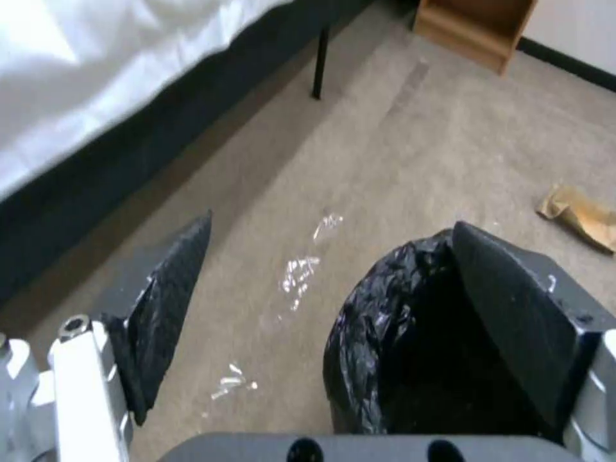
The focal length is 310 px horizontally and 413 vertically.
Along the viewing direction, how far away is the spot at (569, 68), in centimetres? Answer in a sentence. The spot at (569, 68) sits 141.2 cm from the camera.
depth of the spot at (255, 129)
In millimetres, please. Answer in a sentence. The camera is separated from the spot at (255, 129) by 814 mm.
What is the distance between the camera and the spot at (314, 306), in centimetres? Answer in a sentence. The range from the camera to the spot at (314, 306) is 57.1 cm.
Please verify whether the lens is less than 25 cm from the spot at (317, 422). No.
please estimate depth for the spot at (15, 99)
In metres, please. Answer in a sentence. From where the picture was taken, the spot at (15, 99) is about 0.216 m away.
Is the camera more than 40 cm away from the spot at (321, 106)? Yes.
